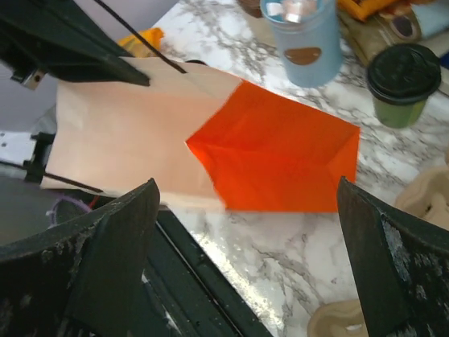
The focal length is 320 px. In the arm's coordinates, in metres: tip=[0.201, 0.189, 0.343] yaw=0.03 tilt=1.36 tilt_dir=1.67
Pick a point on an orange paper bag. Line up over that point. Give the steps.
Orange paper bag: pixel (118, 133)
Where the gripper would land: (327, 265)
Error right in the picture ≈ -0.142 m
Error up in the picture ≈ 0.086 m
Picture right, in the arm's axes = (cos(yaw), sin(yaw)) = (cos(0.03), sin(0.03)) = (1.000, 0.030)
Picture up, in the arm's axes = (-sin(yaw), cos(yaw)) = (-0.030, 1.000)
Move = error right · picture right + error up · picture up = -0.142 · (1.000, 0.030) + 0.086 · (-0.030, 1.000) = (-0.145, 0.082) m
Goal = tip + move = (0.201, 0.189) + (-0.145, 0.082) = (0.056, 0.271) m
Distance to move = √((-0.145)² + 0.082²) = 0.167 m
Lined up to begin with (within 0.02 m)? 0.167 ≥ 0.02, so no
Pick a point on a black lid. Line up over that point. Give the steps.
Black lid: pixel (405, 71)
Where the gripper would land: (327, 265)
Error right in the picture ≈ 0.131 m
Error up in the picture ≈ 0.208 m
Picture right, in the arm's axes = (cos(yaw), sin(yaw)) = (cos(0.03), sin(0.03)) = (1.000, 0.030)
Picture up, in the arm's axes = (-sin(yaw), cos(yaw)) = (-0.030, 1.000)
Move = error right · picture right + error up · picture up = 0.131 · (1.000, 0.030) + 0.208 · (-0.030, 1.000) = (0.125, 0.212) m
Goal = tip + move = (0.201, 0.189) + (0.125, 0.212) = (0.326, 0.401) m
Distance to move = √(0.125² + 0.212²) = 0.246 m
Lined up to begin with (within 0.02 m)? 0.246 ≥ 0.02, so no
